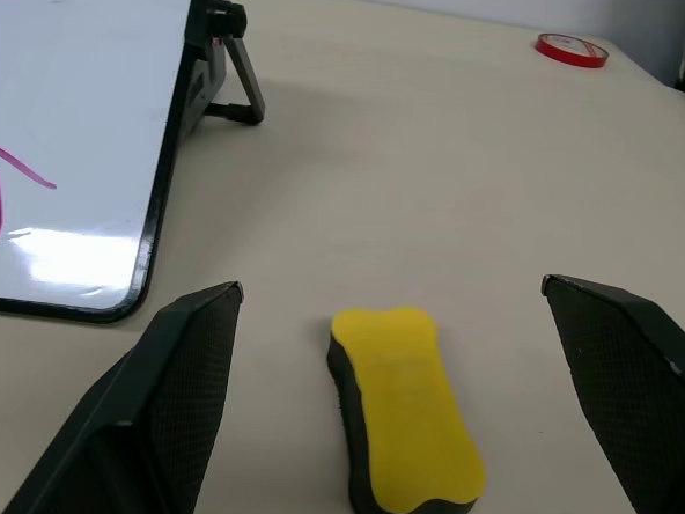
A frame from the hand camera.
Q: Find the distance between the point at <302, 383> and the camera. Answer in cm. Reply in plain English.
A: From the viewpoint of this photo, the point at <302, 383> is 16.9 centimeters away.
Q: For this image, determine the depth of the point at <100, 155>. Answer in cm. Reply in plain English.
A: The point at <100, 155> sits 17.6 centimeters from the camera.
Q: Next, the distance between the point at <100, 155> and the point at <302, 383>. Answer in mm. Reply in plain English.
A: A string stretched from the point at <100, 155> to the point at <302, 383> would measure 117 millimeters.
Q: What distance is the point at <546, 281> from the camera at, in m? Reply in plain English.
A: The depth of the point at <546, 281> is 0.105 meters.
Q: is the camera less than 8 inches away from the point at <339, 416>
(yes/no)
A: yes
